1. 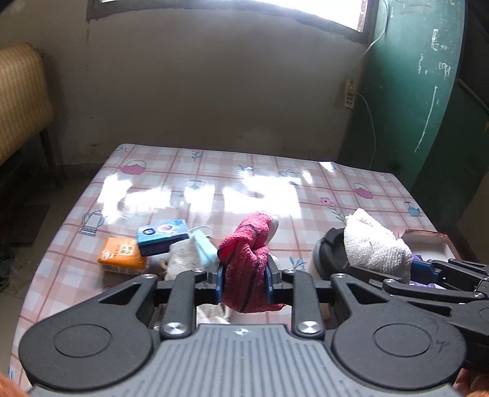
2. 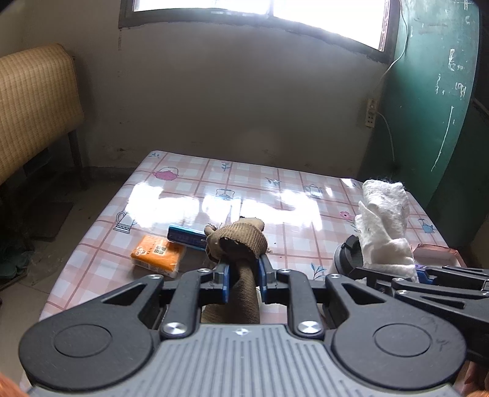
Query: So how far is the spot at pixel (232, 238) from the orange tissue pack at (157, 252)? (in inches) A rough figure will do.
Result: They're about 9 in apart.
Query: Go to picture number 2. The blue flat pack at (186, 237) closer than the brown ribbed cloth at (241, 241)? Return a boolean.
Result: False
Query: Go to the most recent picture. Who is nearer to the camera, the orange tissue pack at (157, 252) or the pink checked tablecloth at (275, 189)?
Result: The orange tissue pack is closer.
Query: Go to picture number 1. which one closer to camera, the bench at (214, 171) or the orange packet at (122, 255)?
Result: I'd say the orange packet.
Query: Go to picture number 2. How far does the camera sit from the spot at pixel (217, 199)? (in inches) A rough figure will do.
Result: The depth is 19 in.
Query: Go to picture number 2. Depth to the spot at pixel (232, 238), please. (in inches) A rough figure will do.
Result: The spot at pixel (232, 238) sits about 5 in away.
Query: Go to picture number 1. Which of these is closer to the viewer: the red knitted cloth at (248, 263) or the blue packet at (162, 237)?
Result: That's the red knitted cloth.
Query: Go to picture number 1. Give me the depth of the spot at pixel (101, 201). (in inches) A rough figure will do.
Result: Around 15 in.
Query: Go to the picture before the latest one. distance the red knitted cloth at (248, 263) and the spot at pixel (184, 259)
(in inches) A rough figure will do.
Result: Best guess: 4 in.
